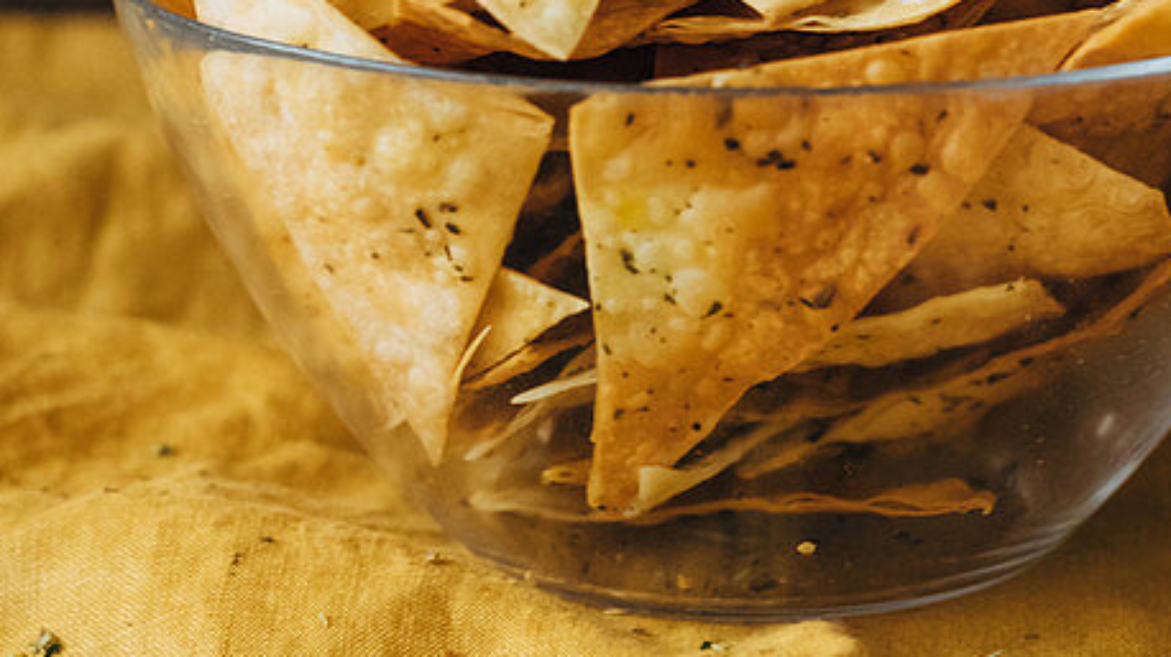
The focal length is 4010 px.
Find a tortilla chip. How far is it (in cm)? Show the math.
Pixel: (791, 502)
Opposite edges: (481, 507), (993, 497)
Size in pixels = √((993 − 481)² + (507 − 497)²) = 512 px
Actual size ≈ 6.6 cm
Distance = focal length × actual size / size in pixels = 4010 × 6.6 / 512 = 51.7 cm
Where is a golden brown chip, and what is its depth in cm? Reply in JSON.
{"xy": [346, 139], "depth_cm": 49.6}
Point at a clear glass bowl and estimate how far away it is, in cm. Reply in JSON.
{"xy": [834, 420], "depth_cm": 50.5}
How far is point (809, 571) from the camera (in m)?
0.523
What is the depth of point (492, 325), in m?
0.497
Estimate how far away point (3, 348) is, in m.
0.614
